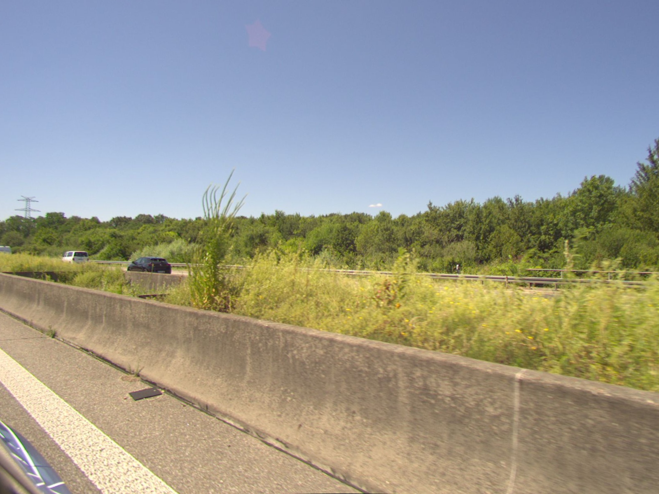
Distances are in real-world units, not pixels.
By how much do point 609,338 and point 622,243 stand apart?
2520 centimetres

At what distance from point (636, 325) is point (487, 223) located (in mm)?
43918

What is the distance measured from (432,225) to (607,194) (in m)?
17.2

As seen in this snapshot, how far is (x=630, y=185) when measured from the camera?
32.8 meters

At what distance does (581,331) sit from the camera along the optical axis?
8.12 feet

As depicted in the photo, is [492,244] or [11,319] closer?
[11,319]

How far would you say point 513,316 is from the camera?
329 cm

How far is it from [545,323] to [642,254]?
2414cm

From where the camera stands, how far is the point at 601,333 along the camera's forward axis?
2756mm

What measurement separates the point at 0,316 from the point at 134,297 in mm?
3390

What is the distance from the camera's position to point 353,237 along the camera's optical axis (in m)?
62.0

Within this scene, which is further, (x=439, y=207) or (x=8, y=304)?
(x=439, y=207)

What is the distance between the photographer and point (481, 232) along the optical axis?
43461 mm

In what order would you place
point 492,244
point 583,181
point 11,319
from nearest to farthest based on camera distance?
1. point 11,319
2. point 583,181
3. point 492,244

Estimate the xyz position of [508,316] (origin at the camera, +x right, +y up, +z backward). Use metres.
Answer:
(1.35, -0.51, -3.04)

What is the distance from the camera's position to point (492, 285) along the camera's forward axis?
4.37 m

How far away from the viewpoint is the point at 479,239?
44242mm

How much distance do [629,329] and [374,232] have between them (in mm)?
55848

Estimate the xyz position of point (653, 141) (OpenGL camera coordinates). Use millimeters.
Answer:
(26657, 8421, -32563)

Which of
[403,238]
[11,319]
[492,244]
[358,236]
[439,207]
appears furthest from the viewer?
[358,236]

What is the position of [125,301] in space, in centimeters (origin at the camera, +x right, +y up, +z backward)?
(-534, -140, -1104)

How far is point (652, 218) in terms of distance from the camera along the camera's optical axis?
31.3 metres

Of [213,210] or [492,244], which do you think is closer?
[213,210]
